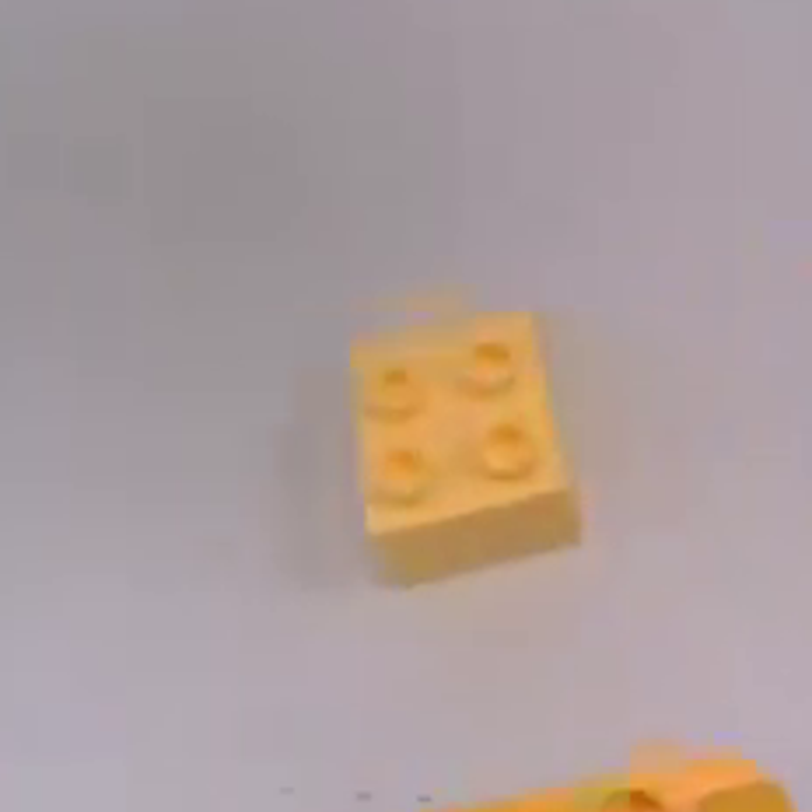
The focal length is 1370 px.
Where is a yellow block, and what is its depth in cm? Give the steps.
Position in the image: (460, 449)
Edges: (426, 326), (484, 564)
Size in pixels = sqrt((484 - 426)^2 + (564 - 326)^2) = 245 px
Real size: about 4.0 cm
Distance = focal length * real size / size in pixels = 1370 * 4.0 / 245 = 22.4 cm
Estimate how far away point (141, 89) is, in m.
0.30
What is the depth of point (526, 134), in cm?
28.1
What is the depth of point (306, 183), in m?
0.28
